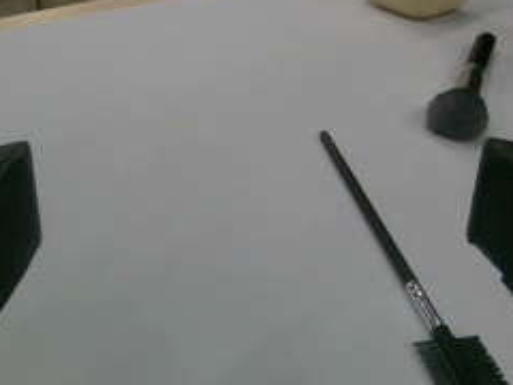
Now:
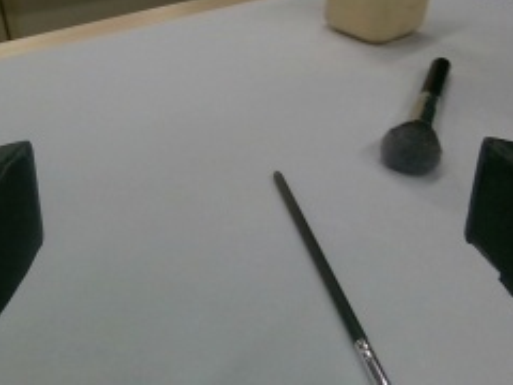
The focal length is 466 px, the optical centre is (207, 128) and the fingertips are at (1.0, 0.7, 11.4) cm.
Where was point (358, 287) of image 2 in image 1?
[406, 236]
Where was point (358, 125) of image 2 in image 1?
[402, 93]
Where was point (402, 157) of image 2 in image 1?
[449, 121]
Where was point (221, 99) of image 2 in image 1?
[263, 65]
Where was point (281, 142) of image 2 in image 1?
[325, 105]
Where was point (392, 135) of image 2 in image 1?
[439, 101]
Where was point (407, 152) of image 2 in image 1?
[454, 117]
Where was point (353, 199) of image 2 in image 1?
[399, 160]
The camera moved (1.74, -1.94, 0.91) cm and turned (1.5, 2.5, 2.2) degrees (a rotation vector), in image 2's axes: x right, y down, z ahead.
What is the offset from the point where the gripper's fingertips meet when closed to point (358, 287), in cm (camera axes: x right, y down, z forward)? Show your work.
In image 1: (406, 236)
Lens distortion: small
With the camera's turn undone = (406, 236) rotated by (-1.5, -2.5, -2.2) degrees = (388, 240)
Disparity in y = 240 − 287 = -47 px
Pixels from centre = 240 − 128 = 112 px
Depth = (focal length × move down − pixels from centre × move ahead) / disparity = (466 × (-1.94) − 112 × 0.91) / (-47) = (-904.04 − 101.92) / (-47) = -1005.96 / (-47) = 21.4 cm
Right of the camera = (x − centre x) × depth / focal length = (358 − 207) × 21.4 / 466 = 6.9 cm
Down from the camera = (y − centre y) × depth / focal length = (287 − 128) × 21.4 / 466 = 7.3 cm
From the fingertips = (right, down, depth) − fingertips = (6.9, 7.3, 21.4) − (1.0, 0.7, 11.4) = (5.9, 6.6, 10.0) cm
Between the fingers? no
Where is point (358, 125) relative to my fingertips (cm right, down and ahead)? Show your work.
In image 1: (402, 93)
Lens distortion: small
With the camera's turn undone = (402, 93) rotated by (-1.5, -2.5, -2.2) degrees = (377, 99)
Disparity in y = 99 − 125 = -26 px
Pixels from centre = 99 − 128 = -29 px
Depth = (focal length × move down − pixels from centre × move ahead) / disparity = (466 × (-1.94) − (-29) × 0.91) / (-26) = (-904.04 − (-26.39)) / (-26) = -877.65 / (-26) = 33.8 cm
Right of the camera = (x − centre x) × depth / focal length = (358 − 207) × 33.8 / 466 = 11.0 cm
Down from the camera = (y − centre y) × depth / focal length = (125 − 128) × 33.8 / 466 = -0.2 cm
From the fingertips = (right, down, depth) − fingertips = (11.0, -0.2, 33.8) − (1.0, 0.7, 11.4) = (10.0, -0.9, 22.4) cm
Between the fingers? no
